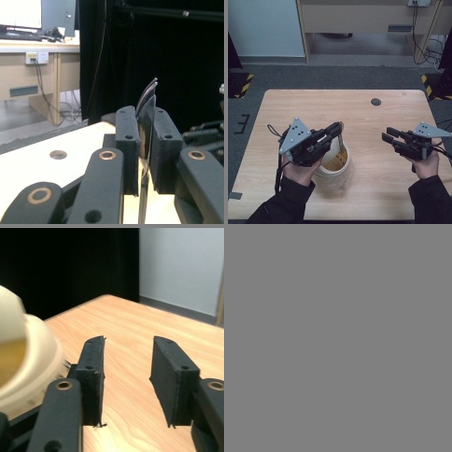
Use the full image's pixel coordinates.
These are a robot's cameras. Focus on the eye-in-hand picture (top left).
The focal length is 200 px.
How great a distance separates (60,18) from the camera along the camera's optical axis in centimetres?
422.2

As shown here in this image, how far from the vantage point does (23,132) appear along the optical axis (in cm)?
169.3

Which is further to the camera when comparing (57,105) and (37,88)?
(57,105)

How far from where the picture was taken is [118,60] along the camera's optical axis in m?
1.580

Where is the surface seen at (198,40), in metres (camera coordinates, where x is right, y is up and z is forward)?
(0.498, 0.412, 1.149)

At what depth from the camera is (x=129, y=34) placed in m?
1.497

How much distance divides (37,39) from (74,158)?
136.6cm

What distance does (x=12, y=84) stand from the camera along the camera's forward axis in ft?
4.861

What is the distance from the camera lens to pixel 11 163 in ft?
1.677

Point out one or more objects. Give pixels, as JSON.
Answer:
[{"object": "thin dark utensil", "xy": [146, 140]}]

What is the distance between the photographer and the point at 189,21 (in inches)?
45.67

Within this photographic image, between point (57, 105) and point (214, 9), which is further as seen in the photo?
point (57, 105)

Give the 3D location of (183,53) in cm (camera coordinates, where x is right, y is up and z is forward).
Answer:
(44.1, 36.0, 123.4)

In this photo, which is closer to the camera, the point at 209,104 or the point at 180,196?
the point at 180,196

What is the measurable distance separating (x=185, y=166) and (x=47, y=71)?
5.502ft

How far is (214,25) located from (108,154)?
1.233 meters

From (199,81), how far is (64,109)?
137.1 cm

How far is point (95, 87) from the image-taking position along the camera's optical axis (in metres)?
1.571
